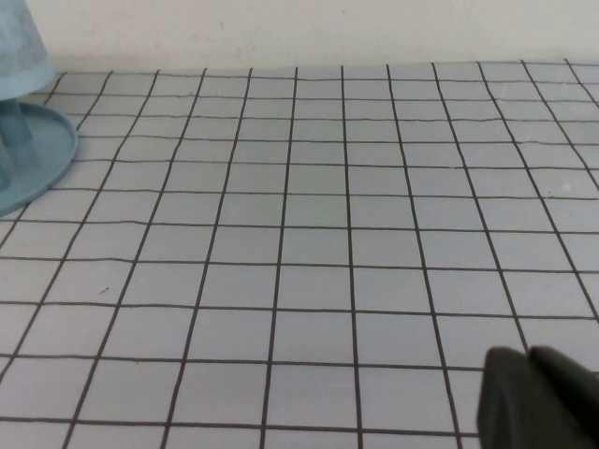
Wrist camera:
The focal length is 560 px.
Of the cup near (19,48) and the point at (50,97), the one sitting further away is the point at (50,97).
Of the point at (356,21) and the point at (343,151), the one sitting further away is the point at (356,21).
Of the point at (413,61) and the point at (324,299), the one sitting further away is the point at (413,61).
